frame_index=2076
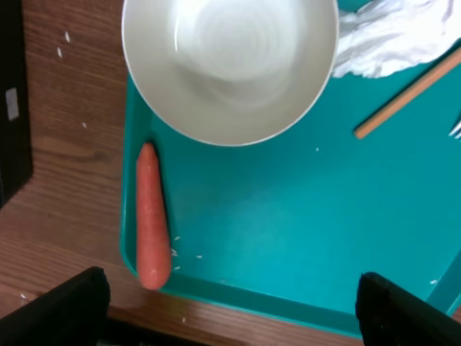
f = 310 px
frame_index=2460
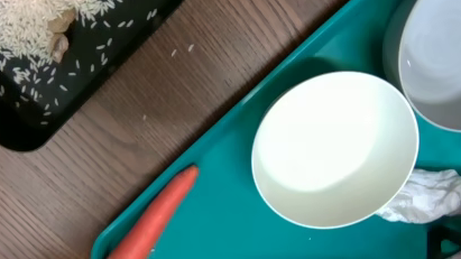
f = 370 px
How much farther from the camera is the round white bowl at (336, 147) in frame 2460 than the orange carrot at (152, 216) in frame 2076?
4.3 centimetres.

